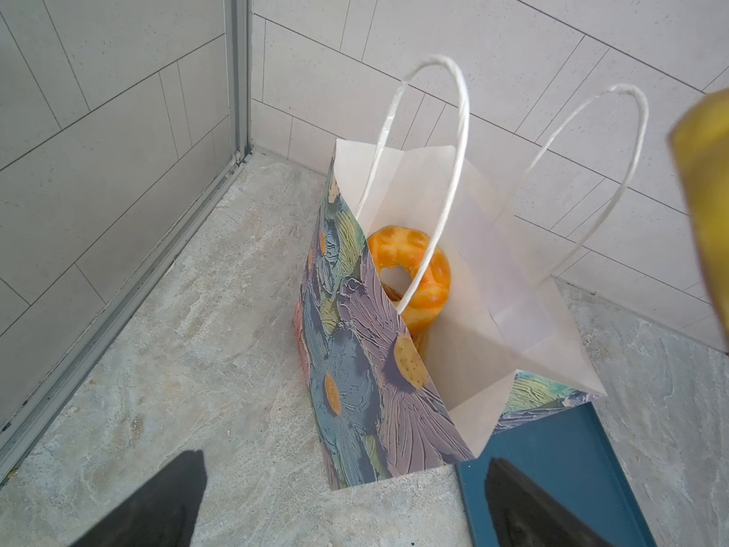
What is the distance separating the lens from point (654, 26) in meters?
0.428

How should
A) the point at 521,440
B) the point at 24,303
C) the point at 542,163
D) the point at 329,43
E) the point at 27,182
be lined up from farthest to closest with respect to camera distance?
the point at 542,163, the point at 329,43, the point at 521,440, the point at 24,303, the point at 27,182

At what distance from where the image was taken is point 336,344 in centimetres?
26.3

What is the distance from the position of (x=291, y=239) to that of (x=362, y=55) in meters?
0.294

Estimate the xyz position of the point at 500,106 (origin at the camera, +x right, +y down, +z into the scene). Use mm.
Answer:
(215, -246, 515)

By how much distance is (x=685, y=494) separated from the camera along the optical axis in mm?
496

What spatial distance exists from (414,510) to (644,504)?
1.221ft

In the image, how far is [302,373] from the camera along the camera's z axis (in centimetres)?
39.5

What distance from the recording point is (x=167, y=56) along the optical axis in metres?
0.387

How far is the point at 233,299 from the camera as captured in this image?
0.422 m

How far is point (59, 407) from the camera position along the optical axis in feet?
0.975

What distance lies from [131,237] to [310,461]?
373mm

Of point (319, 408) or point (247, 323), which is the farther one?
point (247, 323)

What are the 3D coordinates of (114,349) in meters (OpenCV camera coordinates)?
(-0.295, 0.084, 0.339)

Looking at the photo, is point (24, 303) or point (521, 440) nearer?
point (24, 303)

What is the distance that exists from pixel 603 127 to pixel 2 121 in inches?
28.46

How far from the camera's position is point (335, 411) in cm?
28.7

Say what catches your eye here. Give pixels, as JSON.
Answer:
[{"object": "ring pastry", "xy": [412, 266]}]
